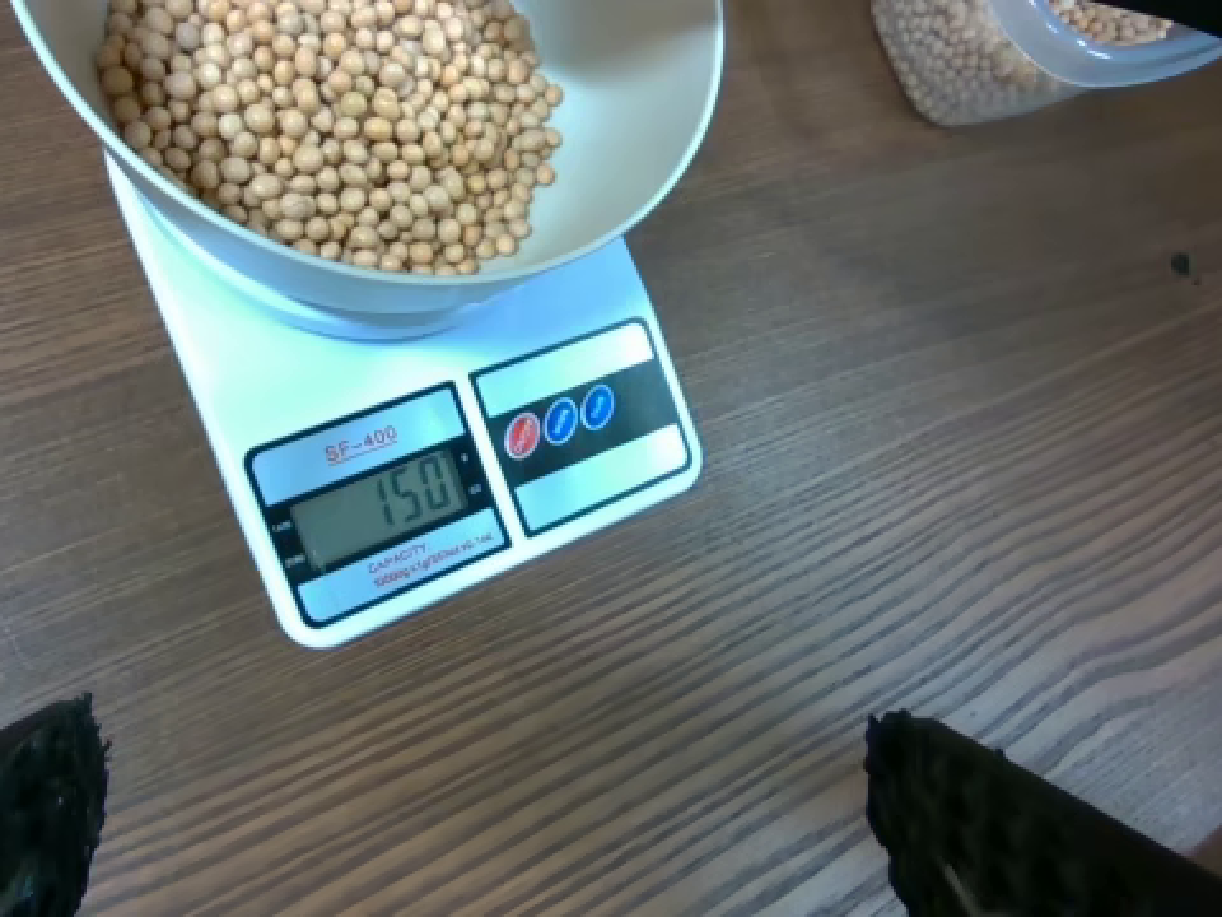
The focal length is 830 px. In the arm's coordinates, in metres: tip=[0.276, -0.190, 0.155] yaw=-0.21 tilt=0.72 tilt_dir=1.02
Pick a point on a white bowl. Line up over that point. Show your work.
White bowl: at (632, 52)
Spot straight below the gripper: (348, 683)
Error right in the image ≈ 0.065 m
Error up in the image ≈ 0.180 m
Image right, in the arm's axes = (cos(yaw), sin(yaw)) = (cos(-0.21), sin(-0.21)) = (0.978, -0.208)
Image up, in the arm's axes = (-sin(yaw), cos(yaw)) = (0.208, 0.978)
Move = error right * image right + error up * image up = 0.065 * (0.978, -0.208) + 0.180 * (0.208, 0.978) = (0.101, 0.163) m
Goal = tip + move = (0.276, -0.190) + (0.101, 0.163) = (0.377, -0.027) m
Distance to move = sqrt(0.101^2 + 0.163^2) = 0.192 m
Already lined up (within 0.02 m)? 0.192 >= 0.02, so no
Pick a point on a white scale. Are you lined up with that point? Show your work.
White scale: at (434, 447)
Spot straight below the gripper: (348, 683)
Error right in the image ≈ 0.020 m
Error up in the image ≈ 0.072 m
Image right, in the arm's axes = (cos(yaw), sin(yaw)) = (cos(-0.21), sin(-0.21)) = (0.978, -0.208)
Image up, in the arm's axes = (-sin(yaw), cos(yaw)) = (0.208, 0.978)
Move = error right * image right + error up * image up = 0.020 * (0.978, -0.208) + 0.072 * (0.208, 0.978) = (0.035, 0.066) m
Goal = tip + move = (0.276, -0.190) + (0.035, 0.066) = (0.311, -0.124) m
Distance to move = sqrt(0.035^2 + 0.066^2) = 0.075 m
Lined up (within 0.02 m)? 0.075 >= 0.02, so no
